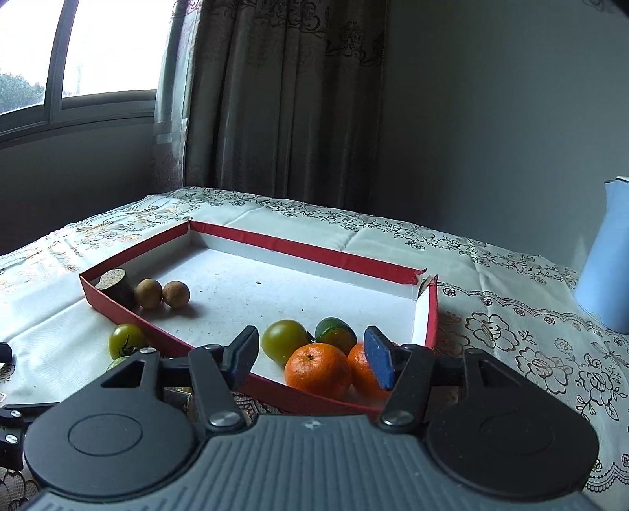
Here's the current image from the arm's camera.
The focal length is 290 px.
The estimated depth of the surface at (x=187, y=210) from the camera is 0.54 meters.
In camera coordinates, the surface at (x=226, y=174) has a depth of 0.78 meters.
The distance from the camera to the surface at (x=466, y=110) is 0.90 meters.
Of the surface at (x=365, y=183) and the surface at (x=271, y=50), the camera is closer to the surface at (x=271, y=50).
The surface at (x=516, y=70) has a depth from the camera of 0.70 meters.
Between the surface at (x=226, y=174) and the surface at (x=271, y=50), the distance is 0.42 meters.
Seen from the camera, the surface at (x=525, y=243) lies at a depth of 0.86 meters.
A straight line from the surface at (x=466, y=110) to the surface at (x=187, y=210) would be 1.02 meters long.
